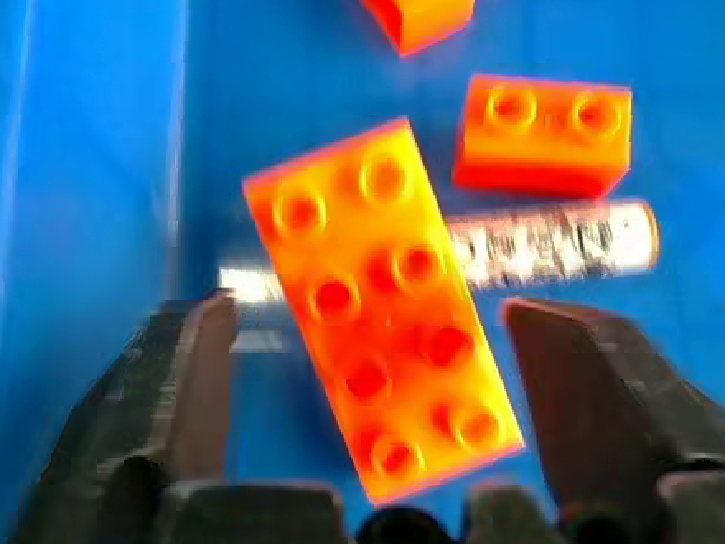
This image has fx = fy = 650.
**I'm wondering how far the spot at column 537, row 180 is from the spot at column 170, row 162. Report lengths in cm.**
8.0 centimetres

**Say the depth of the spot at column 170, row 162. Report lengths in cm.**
14.5 centimetres

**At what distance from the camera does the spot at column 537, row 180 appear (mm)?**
139 millimetres

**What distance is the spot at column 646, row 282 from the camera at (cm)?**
14.2 centimetres

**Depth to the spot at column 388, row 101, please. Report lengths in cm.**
15.4 centimetres

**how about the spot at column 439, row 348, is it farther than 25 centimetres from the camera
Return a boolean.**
false

